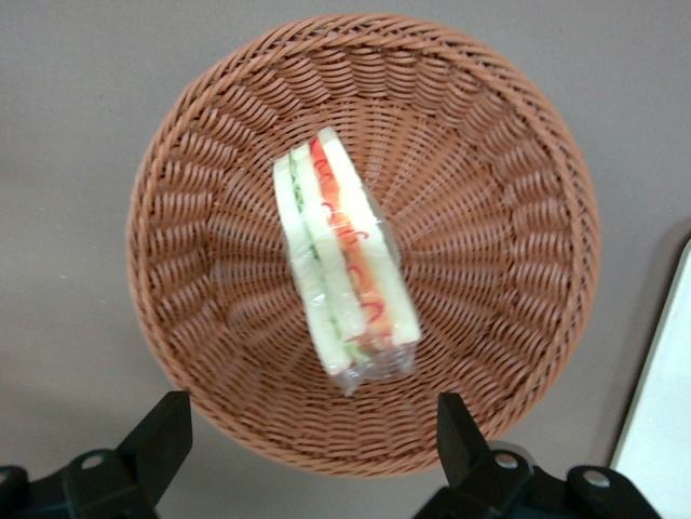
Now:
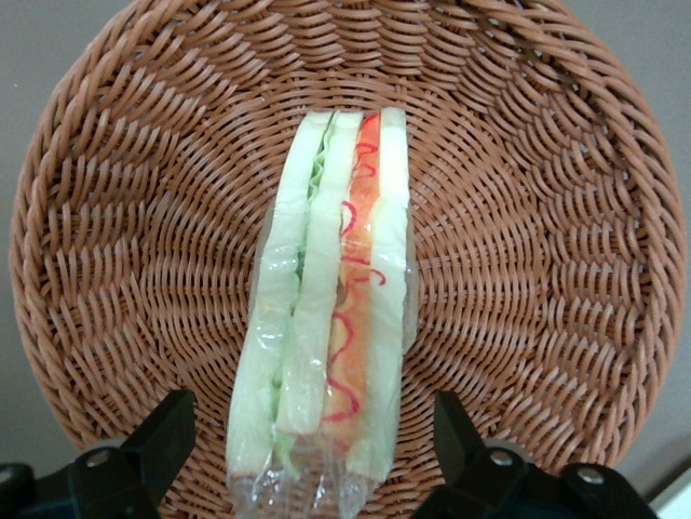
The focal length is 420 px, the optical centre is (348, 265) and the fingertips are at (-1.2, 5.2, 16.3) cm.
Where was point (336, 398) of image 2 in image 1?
[369, 310]
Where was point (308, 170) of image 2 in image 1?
[292, 196]
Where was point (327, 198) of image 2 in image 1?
[311, 207]
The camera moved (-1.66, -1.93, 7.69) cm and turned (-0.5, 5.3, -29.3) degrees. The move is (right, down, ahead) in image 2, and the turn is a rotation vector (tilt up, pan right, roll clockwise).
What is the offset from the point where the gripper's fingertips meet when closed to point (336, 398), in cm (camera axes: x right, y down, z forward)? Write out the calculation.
Match in image 1: (369, 310)
Lens distortion: small
Corrected for the turn = (369, 310) rotated by (0.5, -5.3, 29.3) degrees = (308, 301)
Parallax in y = 301 - 398 = -97 px
Pixels from centre = 301 - 265 = 36 px
Depth = (focal length × move down - pixels from centre × move ahead) / parallax = (420 × (-1.93) - 36 × 7.69) / (-97) = (-810.6 - 276.84) / (-97) = -1087.44 / (-97) = 11.2 cm
Right of the camera = (x - centre x) × depth / focal length = (336 - 348) × 11.2 / 420 = -0.3 cm
Down from the camera = (y - centre y) × depth / focal length = (398 - 265) × 11.2 / 420 = 3.5 cm
From the fingertips = (right, down, depth) - fingertips = (-0.3, 3.5, 11.2) - (-1.2, 5.2, 16.3) = (0.9, -1.7, -5.1) cm
If I closed now, would that point be between the fingertips? no
